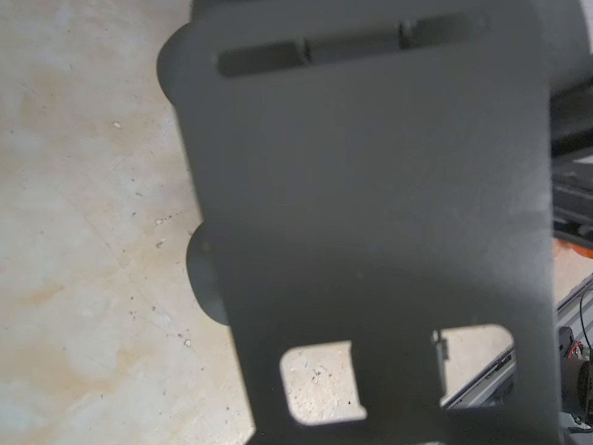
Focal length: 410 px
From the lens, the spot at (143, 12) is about 0.314 m away.
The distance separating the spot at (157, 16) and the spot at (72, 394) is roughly 0.235 m.
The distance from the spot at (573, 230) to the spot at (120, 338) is 0.273 m.
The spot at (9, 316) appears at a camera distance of 0.267 m.
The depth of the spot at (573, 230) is 0.081 m.
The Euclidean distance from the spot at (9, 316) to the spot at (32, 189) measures 0.066 m.
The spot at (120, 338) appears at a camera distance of 0.289 m.
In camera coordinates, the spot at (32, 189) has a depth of 0.277 m.
